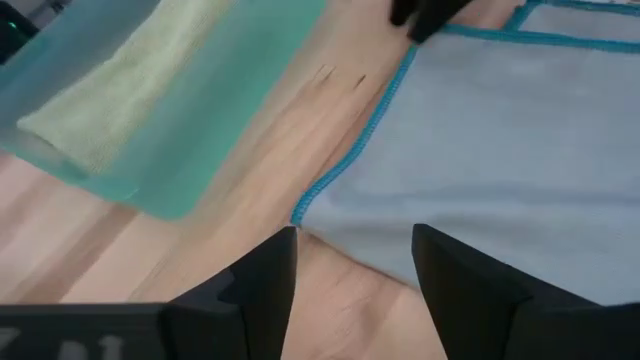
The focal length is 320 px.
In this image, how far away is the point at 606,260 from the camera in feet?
0.44

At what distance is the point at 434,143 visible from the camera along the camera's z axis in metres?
0.18

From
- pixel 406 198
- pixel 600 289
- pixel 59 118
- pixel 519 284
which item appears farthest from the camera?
pixel 59 118

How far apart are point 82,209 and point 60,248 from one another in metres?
0.03

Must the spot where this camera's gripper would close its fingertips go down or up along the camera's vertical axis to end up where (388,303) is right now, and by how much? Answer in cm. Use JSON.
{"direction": "down", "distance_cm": 3.7}

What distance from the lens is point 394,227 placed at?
16.7 cm

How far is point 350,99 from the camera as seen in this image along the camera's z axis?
219mm

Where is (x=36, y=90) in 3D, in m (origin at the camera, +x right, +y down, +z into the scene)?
(-0.233, -0.075, 0.261)

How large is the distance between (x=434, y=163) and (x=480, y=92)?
0.185 ft

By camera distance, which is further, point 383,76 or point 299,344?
point 383,76

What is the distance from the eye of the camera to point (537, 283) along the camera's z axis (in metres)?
0.07

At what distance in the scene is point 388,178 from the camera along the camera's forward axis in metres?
0.18

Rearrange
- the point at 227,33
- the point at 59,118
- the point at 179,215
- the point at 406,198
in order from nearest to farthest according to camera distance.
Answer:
the point at 406,198, the point at 179,215, the point at 59,118, the point at 227,33

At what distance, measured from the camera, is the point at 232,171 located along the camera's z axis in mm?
217

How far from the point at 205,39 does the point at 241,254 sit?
17.8 centimetres

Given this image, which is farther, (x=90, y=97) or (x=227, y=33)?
(x=227, y=33)

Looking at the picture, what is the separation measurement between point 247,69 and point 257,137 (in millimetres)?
72

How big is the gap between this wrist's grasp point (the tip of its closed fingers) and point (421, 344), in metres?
0.07

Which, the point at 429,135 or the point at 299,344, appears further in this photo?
the point at 429,135

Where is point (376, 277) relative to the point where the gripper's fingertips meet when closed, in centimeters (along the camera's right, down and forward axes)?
(1.6, 2.7, 4.8)

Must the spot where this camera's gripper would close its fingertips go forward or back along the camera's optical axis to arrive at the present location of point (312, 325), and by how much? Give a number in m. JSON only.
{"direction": "forward", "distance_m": 0.045}

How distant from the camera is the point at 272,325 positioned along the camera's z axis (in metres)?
0.07

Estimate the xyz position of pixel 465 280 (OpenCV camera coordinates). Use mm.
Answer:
(32, 22, 72)

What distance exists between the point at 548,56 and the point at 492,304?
192 mm

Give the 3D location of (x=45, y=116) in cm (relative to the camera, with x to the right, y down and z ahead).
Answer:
(-20.2, -4.8, 23.4)

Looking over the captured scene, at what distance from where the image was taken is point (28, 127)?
0.23 metres

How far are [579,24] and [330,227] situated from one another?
19.7 centimetres
